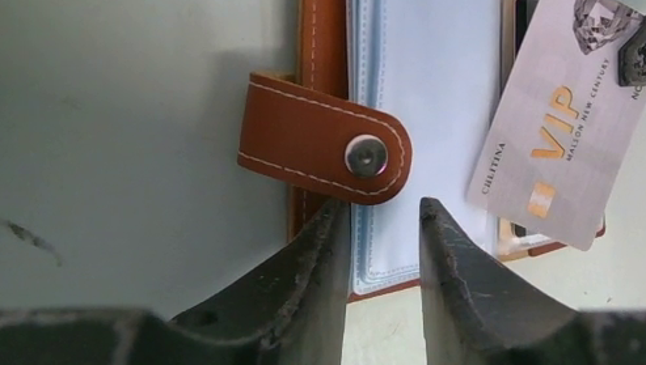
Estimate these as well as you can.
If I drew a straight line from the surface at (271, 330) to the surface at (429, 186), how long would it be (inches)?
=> About 4.1 inches
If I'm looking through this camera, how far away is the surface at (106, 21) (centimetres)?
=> About 11.8 centimetres
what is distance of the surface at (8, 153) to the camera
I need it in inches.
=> About 4.4 inches
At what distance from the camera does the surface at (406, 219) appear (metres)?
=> About 0.160 metres
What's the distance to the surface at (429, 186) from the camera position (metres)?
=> About 0.165 metres
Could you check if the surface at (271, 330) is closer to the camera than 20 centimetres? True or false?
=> True
